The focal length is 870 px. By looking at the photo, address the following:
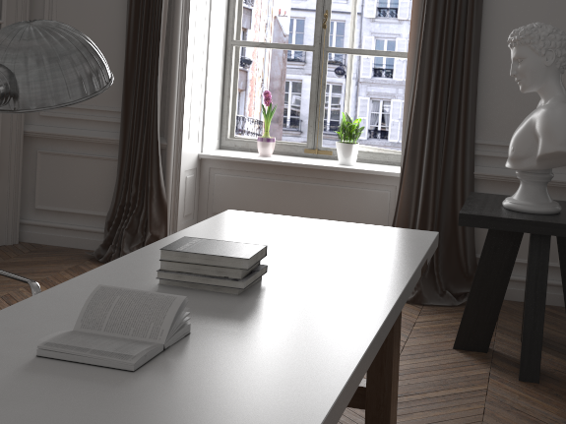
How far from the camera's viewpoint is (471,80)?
5.20 m

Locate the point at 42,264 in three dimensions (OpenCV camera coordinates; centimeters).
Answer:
(-150, 32, 572)

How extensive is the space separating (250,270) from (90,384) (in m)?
0.82

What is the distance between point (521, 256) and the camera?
5358 mm

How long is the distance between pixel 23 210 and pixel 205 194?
126 centimetres

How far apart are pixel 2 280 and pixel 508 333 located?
2.91 m

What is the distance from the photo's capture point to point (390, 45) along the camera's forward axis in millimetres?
8907

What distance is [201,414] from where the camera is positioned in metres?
1.67

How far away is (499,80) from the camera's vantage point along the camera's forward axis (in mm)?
5233

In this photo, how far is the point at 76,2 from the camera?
234 inches

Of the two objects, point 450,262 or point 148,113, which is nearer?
point 450,262

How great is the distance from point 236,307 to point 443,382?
1.91 meters

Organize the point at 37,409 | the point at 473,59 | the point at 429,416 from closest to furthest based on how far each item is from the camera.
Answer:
1. the point at 37,409
2. the point at 429,416
3. the point at 473,59

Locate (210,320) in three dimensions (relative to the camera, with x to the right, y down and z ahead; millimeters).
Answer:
(-178, 265, 2227)

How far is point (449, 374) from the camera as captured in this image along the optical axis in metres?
4.08

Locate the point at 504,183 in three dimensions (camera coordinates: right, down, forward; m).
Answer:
(1.38, -0.17, 5.33)

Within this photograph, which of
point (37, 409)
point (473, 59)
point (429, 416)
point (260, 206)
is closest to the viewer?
point (37, 409)

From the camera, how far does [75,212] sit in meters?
6.16

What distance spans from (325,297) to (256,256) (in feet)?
0.75

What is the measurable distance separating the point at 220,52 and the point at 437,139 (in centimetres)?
191

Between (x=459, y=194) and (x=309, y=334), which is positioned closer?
(x=309, y=334)

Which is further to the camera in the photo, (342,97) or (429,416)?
(342,97)

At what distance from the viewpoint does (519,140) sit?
13.3ft
